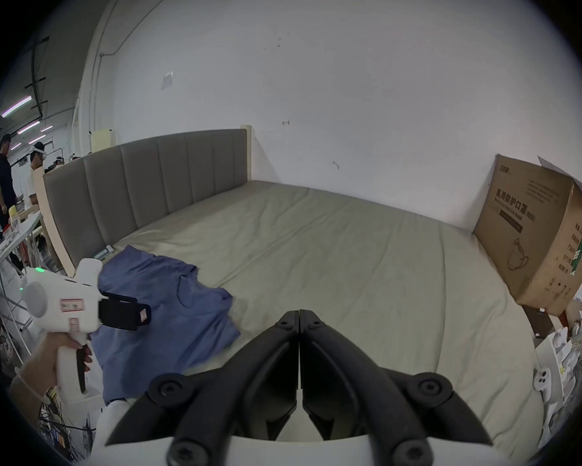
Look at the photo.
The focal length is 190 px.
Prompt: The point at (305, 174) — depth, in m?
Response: 1.102 meters or so.

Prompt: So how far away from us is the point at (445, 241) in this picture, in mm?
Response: Roughly 626 millimeters from the viewpoint.

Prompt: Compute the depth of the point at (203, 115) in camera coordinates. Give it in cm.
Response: It's about 119.9 centimeters away.

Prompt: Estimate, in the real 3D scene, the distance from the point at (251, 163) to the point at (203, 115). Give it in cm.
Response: Straight line: 63.6 centimeters.

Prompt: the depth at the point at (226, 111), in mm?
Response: That's 1117 millimeters.

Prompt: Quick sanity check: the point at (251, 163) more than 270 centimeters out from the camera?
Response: No.

